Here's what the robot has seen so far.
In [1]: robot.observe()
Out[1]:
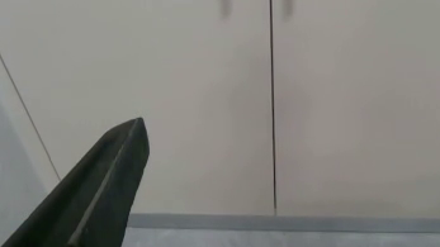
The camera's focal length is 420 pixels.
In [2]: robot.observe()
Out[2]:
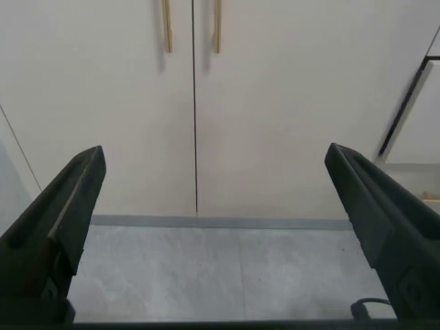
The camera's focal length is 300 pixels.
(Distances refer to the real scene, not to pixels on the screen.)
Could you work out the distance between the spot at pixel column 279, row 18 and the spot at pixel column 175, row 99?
The actual distance between the spot at pixel column 279, row 18 and the spot at pixel column 175, row 99 is close to 9.1 in.

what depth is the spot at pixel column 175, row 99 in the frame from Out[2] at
The distance between the lens and the spot at pixel column 175, row 99 in the frame from Out[2] is 23.1 in.

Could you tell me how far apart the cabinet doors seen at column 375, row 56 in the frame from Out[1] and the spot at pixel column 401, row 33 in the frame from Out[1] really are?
The distance of the cabinet doors seen at column 375, row 56 in the frame from Out[1] from the spot at pixel column 401, row 33 in the frame from Out[1] is about 1.8 in.

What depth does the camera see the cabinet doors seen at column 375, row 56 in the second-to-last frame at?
The camera's distance to the cabinet doors seen at column 375, row 56 in the second-to-last frame comes out to 22.3 in.

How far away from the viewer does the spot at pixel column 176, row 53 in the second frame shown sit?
The depth of the spot at pixel column 176, row 53 in the second frame shown is 20.8 in.

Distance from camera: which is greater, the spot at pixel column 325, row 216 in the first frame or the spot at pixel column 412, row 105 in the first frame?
Comparing how far the spot at pixel column 325, row 216 in the first frame and the spot at pixel column 412, row 105 in the first frame are from the camera, the farther is the spot at pixel column 325, row 216 in the first frame.

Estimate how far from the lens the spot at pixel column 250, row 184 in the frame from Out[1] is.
The spot at pixel column 250, row 184 in the frame from Out[1] is at a depth of 29.8 in.

